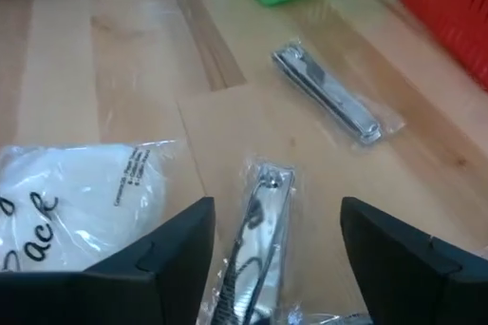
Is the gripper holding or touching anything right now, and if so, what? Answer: Nothing, its jaws are open
Straight-line distance, gripper fingertips to the wrapped nail clipper seen at (x=258, y=239)? Answer: 2.1 centimetres
How far are the gripper fingertips from the white packet seen at (x=55, y=203)? Answer: 8.7 centimetres
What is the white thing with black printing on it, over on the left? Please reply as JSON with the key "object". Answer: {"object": "plastic packet"}
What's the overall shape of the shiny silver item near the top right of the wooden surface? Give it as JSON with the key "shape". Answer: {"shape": "long and narrow"}
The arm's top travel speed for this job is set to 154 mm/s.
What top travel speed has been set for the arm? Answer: The arm's top travel speed is set to 154 mm/s.
